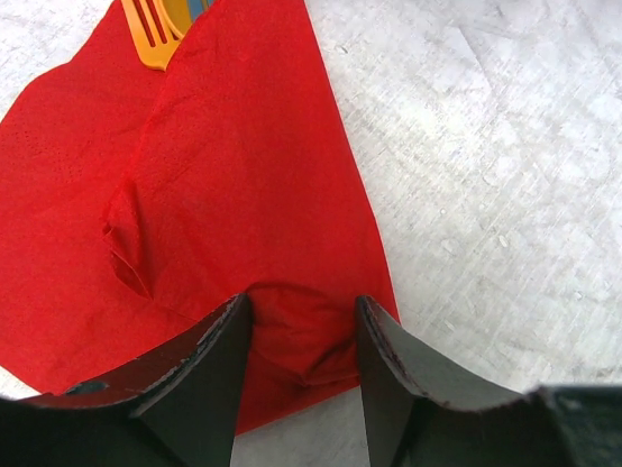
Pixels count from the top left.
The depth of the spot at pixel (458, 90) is 18.4 centimeters.
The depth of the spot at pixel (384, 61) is 18.6 centimeters.
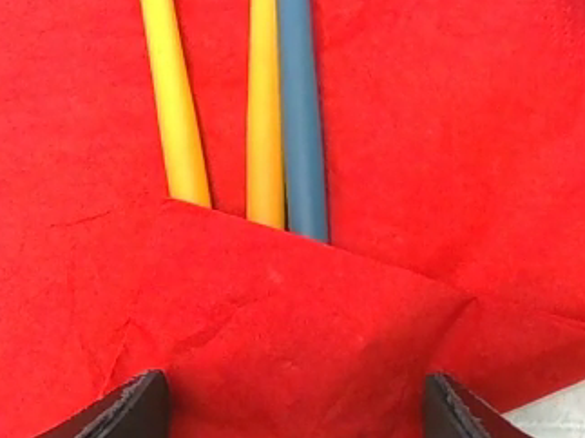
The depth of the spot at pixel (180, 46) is 17.4 centimeters.
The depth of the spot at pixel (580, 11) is 17.4 centimeters.
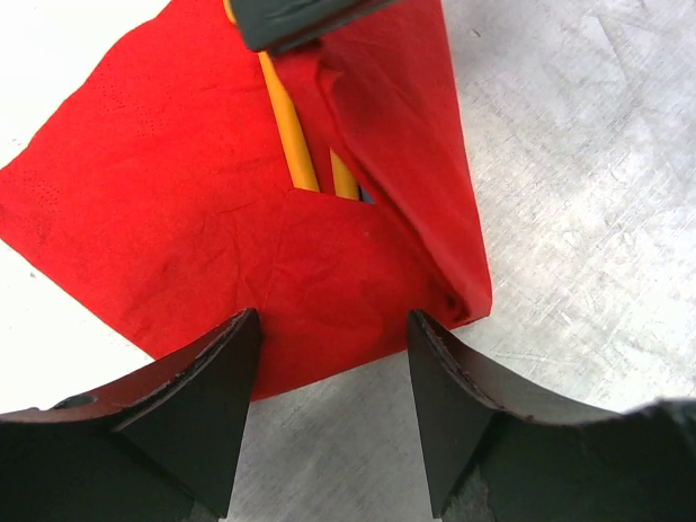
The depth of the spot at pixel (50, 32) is 17.8 centimeters.
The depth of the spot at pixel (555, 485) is 5.0 centimeters.
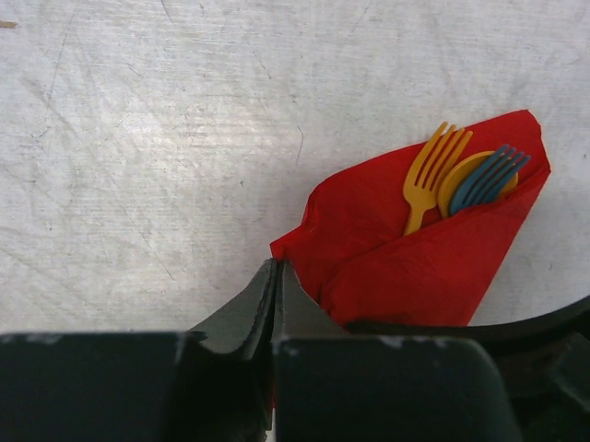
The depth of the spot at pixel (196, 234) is 20.1 centimeters.
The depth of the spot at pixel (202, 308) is 20.8 centimeters.
